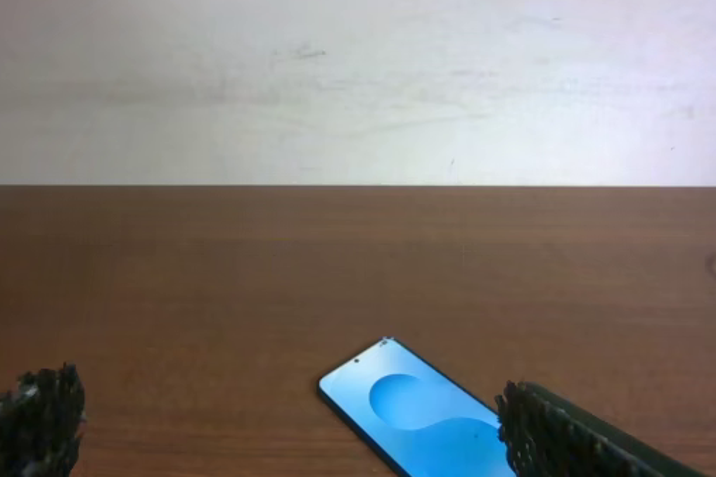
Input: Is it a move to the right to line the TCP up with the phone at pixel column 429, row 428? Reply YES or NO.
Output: YES.
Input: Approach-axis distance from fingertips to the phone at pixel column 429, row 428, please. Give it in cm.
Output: 13.4
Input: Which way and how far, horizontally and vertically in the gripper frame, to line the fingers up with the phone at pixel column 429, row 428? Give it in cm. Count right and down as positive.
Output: (8.1, 15.8)
